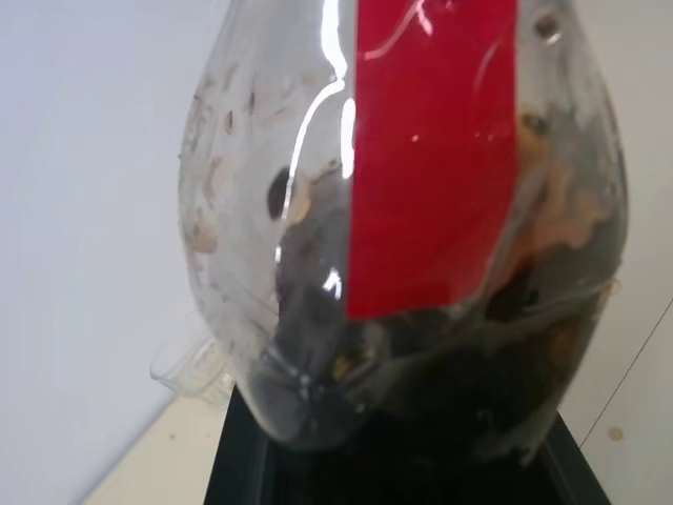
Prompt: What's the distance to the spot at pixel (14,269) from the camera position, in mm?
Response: 414 mm

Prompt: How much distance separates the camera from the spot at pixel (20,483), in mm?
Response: 449 mm

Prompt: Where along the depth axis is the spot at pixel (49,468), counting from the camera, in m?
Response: 0.462 m

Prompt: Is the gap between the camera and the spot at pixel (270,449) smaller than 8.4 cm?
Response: yes

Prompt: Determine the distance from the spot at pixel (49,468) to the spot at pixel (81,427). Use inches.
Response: 2.1 in

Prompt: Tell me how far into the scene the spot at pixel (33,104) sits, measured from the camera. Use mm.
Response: 398 mm

